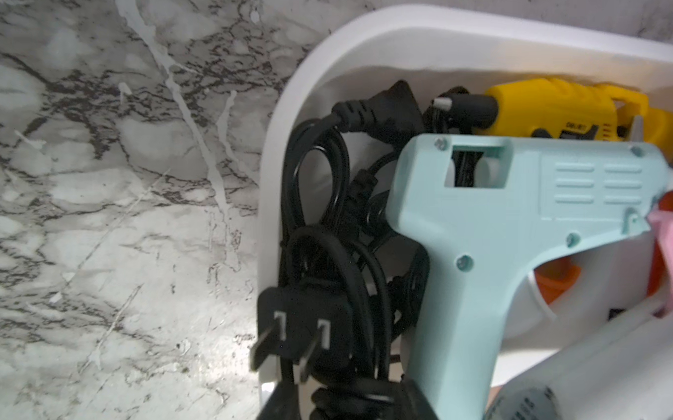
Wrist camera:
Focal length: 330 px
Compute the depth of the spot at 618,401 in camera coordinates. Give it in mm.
approx. 104 millimetres
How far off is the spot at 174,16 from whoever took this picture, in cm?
approx. 13.2 centimetres
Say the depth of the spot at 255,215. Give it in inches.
approx. 6.1 inches
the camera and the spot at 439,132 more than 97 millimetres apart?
yes
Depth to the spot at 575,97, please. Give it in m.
approx. 0.136 metres
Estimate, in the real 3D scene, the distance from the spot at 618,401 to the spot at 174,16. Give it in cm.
approx. 20.1 centimetres
